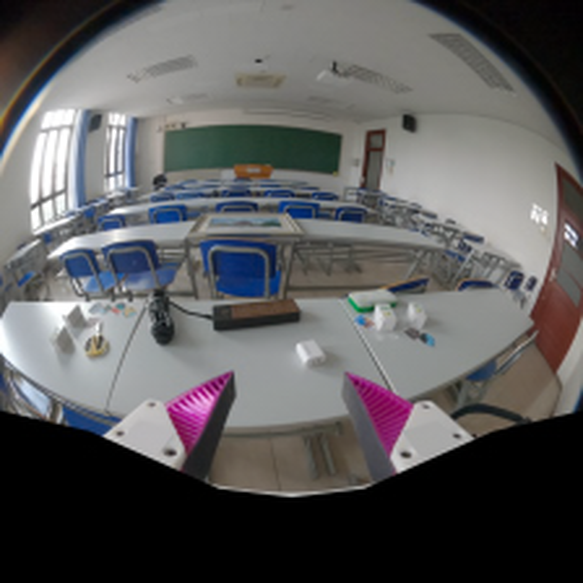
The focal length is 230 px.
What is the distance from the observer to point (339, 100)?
3974 millimetres

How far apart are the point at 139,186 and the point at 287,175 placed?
15.713ft

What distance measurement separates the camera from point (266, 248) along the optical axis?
1022 mm

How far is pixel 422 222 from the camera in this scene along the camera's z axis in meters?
2.933

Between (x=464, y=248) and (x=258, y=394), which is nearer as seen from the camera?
(x=258, y=394)

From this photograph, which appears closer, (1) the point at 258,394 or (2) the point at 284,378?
(1) the point at 258,394

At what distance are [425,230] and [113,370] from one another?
12.522 ft

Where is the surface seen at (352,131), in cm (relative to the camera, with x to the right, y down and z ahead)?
(199.8, -523.2, 592.9)

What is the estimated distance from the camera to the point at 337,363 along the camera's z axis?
492 millimetres

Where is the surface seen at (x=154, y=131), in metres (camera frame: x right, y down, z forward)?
(-4.210, -4.893, 4.625)

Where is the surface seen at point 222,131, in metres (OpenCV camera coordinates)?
(-2.021, -4.644, 5.201)

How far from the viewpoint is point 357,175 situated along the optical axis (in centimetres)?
640.9

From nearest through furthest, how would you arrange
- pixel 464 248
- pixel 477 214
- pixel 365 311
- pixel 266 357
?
1. pixel 266 357
2. pixel 365 311
3. pixel 464 248
4. pixel 477 214

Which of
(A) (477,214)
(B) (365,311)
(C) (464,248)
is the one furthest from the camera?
(A) (477,214)

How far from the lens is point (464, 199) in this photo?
2.914m

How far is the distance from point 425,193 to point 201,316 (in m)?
5.091

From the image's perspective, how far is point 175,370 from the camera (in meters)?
0.420

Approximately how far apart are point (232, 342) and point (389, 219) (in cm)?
503.3

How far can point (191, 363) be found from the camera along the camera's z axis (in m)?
0.445

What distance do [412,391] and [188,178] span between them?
7.202 m

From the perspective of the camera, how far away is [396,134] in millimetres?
4380

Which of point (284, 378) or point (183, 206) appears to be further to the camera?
point (183, 206)

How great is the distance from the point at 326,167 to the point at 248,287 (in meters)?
6.531
